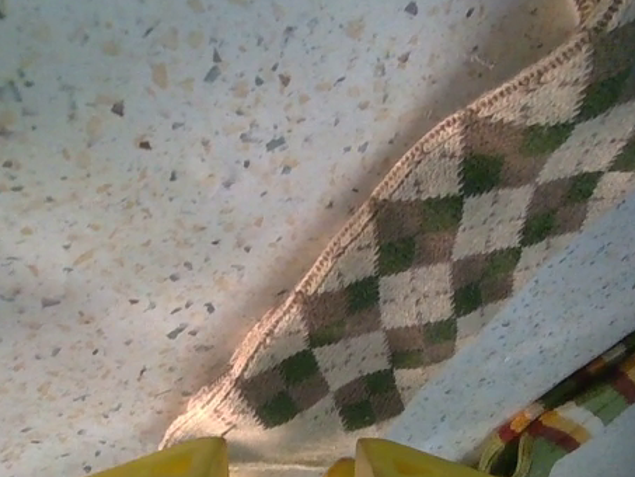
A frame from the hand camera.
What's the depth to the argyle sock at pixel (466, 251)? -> 14.6 centimetres
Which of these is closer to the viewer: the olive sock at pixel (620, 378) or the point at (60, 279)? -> the point at (60, 279)
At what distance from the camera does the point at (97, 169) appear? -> 9.5 centimetres
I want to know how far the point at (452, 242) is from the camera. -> 14.0 centimetres
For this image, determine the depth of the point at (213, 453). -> 7.9 centimetres
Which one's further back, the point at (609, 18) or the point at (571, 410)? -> the point at (571, 410)
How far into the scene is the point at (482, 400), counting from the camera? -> 24.8 centimetres
